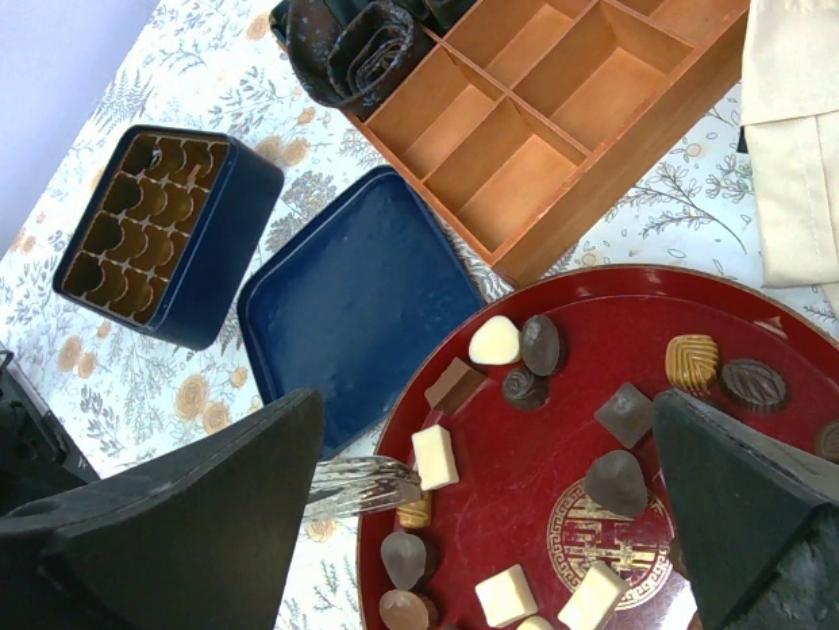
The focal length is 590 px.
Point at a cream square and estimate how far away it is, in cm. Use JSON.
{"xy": [503, 591], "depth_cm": 31.7}
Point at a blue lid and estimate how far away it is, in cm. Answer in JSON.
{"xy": [356, 300], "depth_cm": 45.0}
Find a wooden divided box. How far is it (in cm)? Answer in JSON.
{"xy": [558, 91], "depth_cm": 40.4}
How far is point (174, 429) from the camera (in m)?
0.502
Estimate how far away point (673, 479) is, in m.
0.135
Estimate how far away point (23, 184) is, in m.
0.768
